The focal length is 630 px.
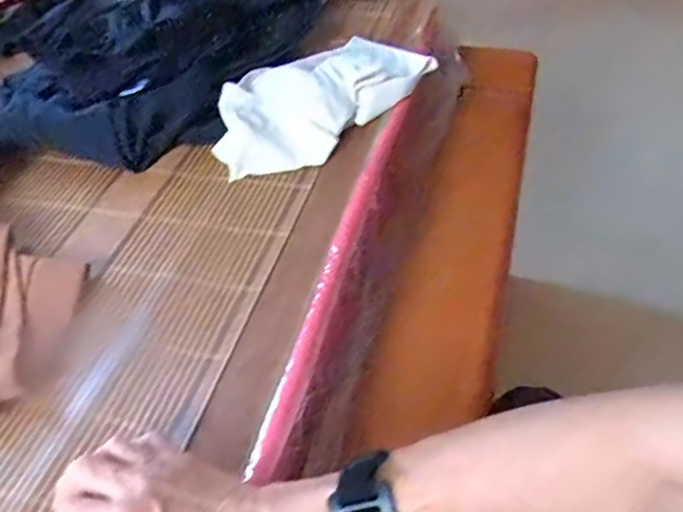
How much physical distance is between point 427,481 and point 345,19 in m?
0.677

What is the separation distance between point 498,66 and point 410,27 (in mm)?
199

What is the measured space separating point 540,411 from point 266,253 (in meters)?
0.296

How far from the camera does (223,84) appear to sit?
65.9cm

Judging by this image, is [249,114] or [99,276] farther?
[249,114]

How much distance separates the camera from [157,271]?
54.8cm

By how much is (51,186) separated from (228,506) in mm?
421

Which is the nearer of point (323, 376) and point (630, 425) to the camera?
point (630, 425)

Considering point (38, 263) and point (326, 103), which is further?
point (326, 103)

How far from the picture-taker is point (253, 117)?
63.3 centimetres

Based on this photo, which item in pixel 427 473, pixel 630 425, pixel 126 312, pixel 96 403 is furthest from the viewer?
pixel 126 312

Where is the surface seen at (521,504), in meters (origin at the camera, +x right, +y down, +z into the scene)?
(0.089, 0.124, 0.312)

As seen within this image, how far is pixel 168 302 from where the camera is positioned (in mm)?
523

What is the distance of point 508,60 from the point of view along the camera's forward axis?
0.904m

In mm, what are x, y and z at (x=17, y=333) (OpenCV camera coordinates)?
(-252, 61, 493)

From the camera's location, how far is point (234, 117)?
629mm

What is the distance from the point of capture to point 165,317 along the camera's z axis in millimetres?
512

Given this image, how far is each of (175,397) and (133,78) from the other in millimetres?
367

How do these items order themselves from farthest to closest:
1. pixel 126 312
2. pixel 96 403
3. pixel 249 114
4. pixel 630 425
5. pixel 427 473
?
pixel 249 114 > pixel 126 312 > pixel 96 403 > pixel 427 473 > pixel 630 425

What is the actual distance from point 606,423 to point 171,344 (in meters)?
0.323

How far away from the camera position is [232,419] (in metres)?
0.444

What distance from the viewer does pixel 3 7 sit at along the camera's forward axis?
87.8 centimetres

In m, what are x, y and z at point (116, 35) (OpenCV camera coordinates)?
(-0.240, -0.237, 0.670)
